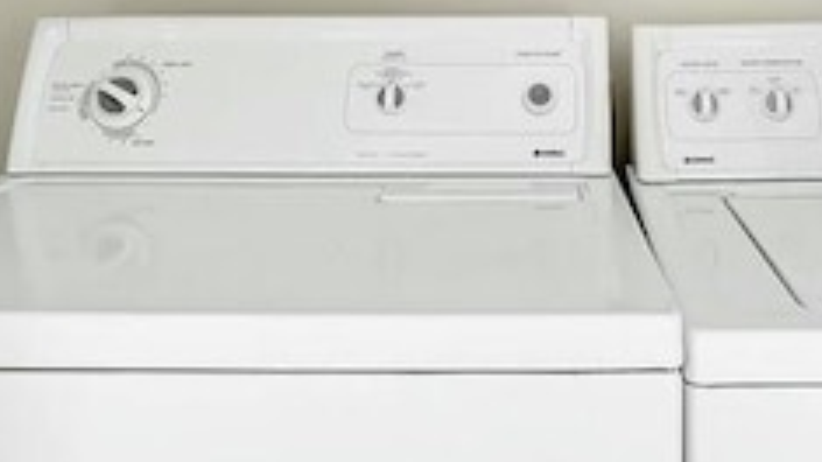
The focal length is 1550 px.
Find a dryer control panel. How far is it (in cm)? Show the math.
Location: (316, 96)
Edge pixels: (22, 96), (603, 96)
Span in the image = 603 - 22 = 581 px
True span ~ 62.9 cm
Distance = focal length * true span / span in the image = 1550 * 62.9 / 581 = 167.8 cm
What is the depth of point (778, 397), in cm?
104.6
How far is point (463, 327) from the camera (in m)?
1.054
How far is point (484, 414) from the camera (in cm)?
104.6
